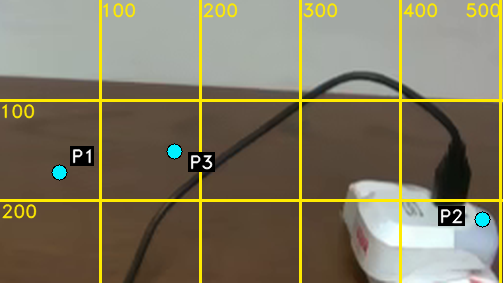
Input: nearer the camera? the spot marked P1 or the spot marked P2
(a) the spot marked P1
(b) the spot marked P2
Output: b
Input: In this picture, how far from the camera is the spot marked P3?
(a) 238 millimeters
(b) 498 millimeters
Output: b
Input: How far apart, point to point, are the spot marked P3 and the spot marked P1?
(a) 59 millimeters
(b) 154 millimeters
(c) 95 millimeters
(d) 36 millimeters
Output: c
